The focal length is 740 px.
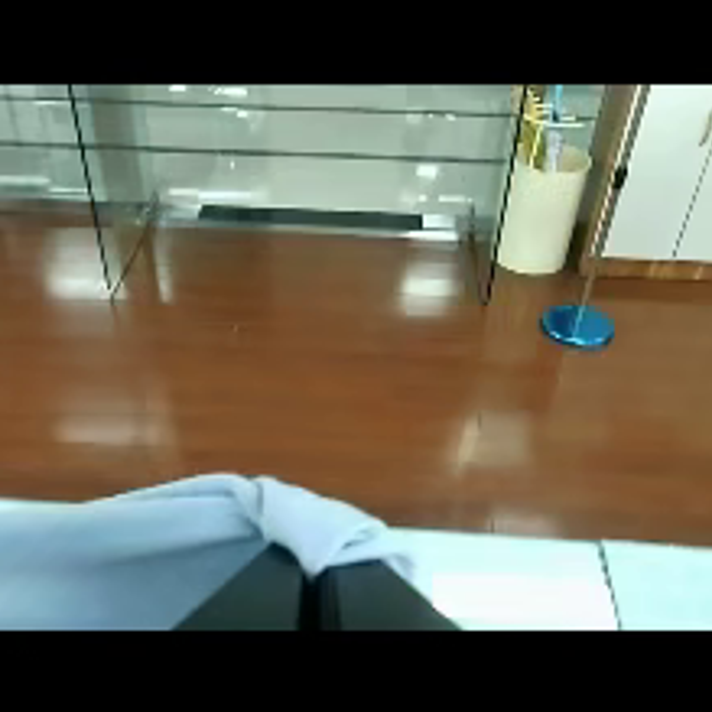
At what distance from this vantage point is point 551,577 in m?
0.86

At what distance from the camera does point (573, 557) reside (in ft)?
2.89

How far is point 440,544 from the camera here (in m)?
0.89

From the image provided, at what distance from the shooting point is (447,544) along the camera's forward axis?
888 millimetres
